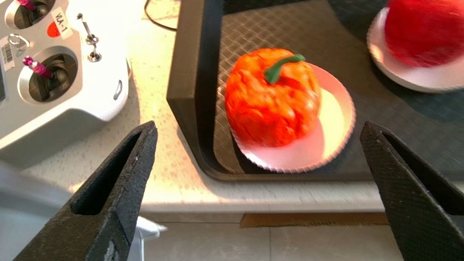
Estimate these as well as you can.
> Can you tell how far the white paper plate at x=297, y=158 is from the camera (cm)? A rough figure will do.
Looks like 22 centimeters.
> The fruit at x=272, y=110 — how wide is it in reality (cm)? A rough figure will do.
Maybe 7 centimeters.
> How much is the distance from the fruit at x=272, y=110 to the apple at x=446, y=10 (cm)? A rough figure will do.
That's roughly 14 centimeters.
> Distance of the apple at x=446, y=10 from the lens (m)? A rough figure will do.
Looks like 0.19 meters.
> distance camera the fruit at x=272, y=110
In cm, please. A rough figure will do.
19 centimeters from the camera.
